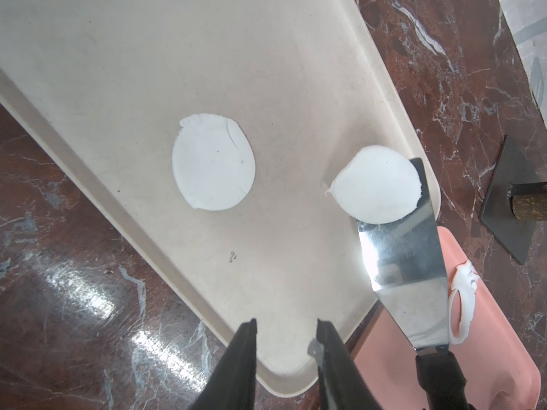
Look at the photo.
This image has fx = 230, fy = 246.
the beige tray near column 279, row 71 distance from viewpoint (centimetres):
19.8
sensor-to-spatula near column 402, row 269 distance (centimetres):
18.4
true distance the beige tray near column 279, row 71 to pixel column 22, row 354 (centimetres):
25.2
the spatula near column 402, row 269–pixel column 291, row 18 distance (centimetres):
22.3
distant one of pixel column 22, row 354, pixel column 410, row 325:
pixel column 410, row 325
